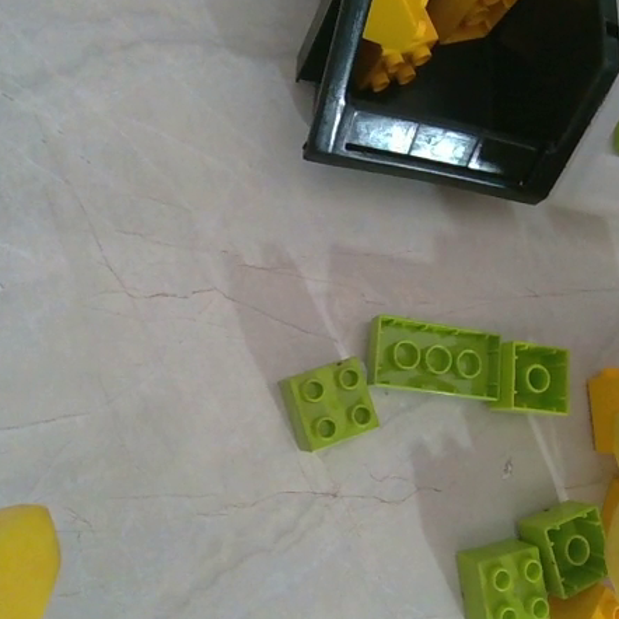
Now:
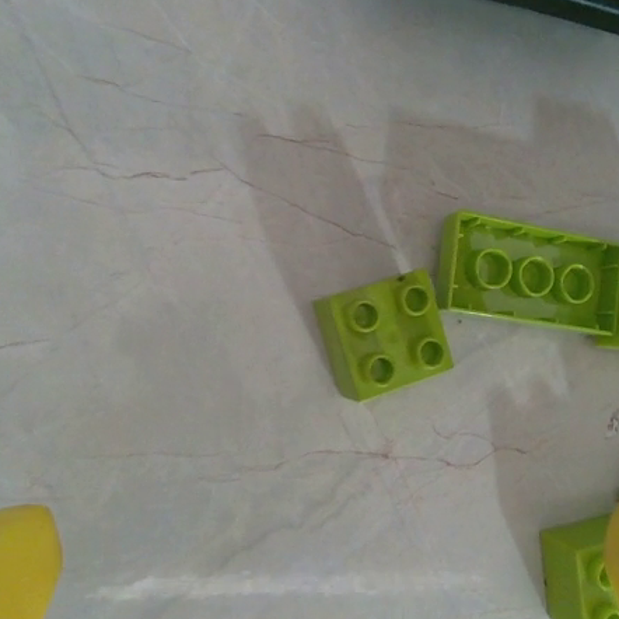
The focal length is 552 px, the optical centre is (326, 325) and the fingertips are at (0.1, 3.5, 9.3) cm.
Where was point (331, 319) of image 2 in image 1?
[291, 393]
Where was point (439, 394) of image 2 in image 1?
[372, 447]
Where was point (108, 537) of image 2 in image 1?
[129, 560]
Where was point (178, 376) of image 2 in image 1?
[181, 437]
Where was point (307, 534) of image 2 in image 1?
[277, 556]
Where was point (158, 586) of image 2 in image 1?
[165, 598]
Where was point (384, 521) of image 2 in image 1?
[335, 546]
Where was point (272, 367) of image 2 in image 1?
[249, 430]
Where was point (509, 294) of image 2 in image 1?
[420, 372]
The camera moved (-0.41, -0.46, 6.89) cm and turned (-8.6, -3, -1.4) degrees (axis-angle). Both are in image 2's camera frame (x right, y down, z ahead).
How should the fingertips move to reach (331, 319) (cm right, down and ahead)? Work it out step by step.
In image 1: (291, 393)
Lens distortion: small
With the camera's turn undone = (291, 393) rotated by (8.6, 3, 1.4) degrees = (320, 309)
Shift in x = 320 − 331 = -11 px
Pixels from centre = 320 − 326 = -6 px
Depth = (focal length × move right − pixels from centre × move ahead) ÷ shift = (552 × (-0.41) − (-6) × 6.89) ÷ (-11) = (-226.32 − (-41.34)) ÷ (-11) = -184.98 ÷ (-11) = 16.8 cm
Right of the camera = (x − centre x) × depth ÷ focal length = (331 − 326) × 16.8 ÷ 552 = 0.2 cm
Down from the camera = (y − centre y) × depth ÷ focal length = (319 − 325) × 16.8 ÷ 552 = -0.2 cm
From the fingertips = (right, down, depth) − fingertips = (0.2, -0.2, 16.8) − (0.1, 3.5, 9.3) = (0.1, -3.7, 7.5) cm
Between the fingers? no
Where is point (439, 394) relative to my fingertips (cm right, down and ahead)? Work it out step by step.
In image 1: (372, 447)
Lens distortion: small
With the camera's turn undone = (372, 447) rotated by (8.6, 3, 1.4) degrees = (398, 364)
Shift in x = 398 − 439 = -41 px
Pixels from centre = 398 − 326 = 72 px
Depth = (focal length × move right − pixels from centre × move ahead) ÷ shift = (552 × (-0.41) − 72 × 6.89) ÷ (-41) = (-226.32 − 496.08) ÷ (-41) = -722.4 ÷ (-41) = 17.6 cm
Right of the camera = (x − centre x) × depth ÷ focal length = (439 − 326) × 17.6 ÷ 552 = 3.6 cm
Down from the camera = (y − centre y) × depth ÷ focal length = (394 − 325) × 17.6 ÷ 552 = 2.2 cm
From the fingertips = (right, down, depth) − fingertips = (3.6, 2.2, 17.6) − (0.1, 3.5, 9.3) = (3.5, -1.3, 8.3) cm
Between the fingers? no
